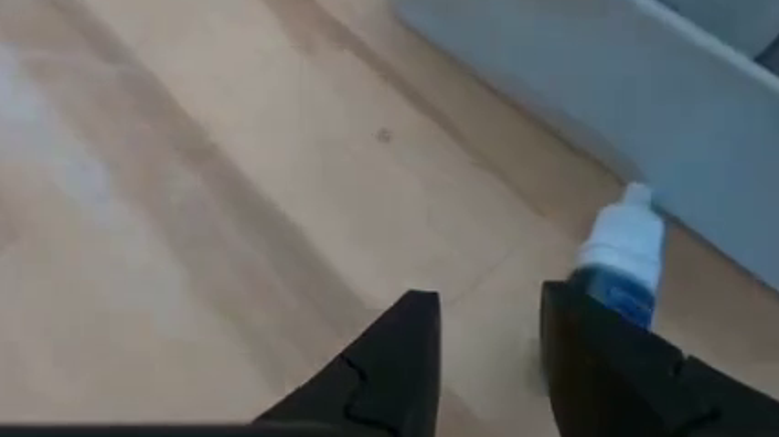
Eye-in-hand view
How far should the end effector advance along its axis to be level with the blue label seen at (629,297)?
Around 0.010m forward.

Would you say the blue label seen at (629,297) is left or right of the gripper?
Easy: right.

